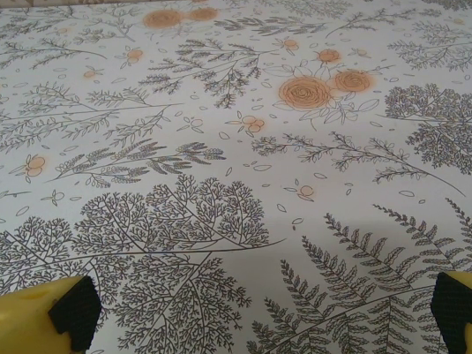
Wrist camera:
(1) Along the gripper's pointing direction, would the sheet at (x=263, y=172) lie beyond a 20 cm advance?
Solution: no
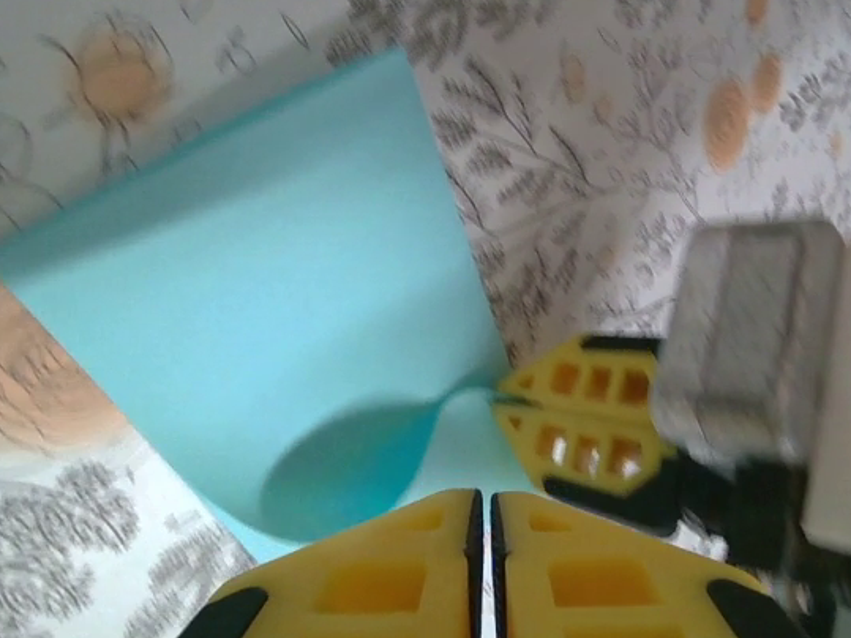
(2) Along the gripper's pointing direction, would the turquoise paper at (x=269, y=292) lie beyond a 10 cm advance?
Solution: no
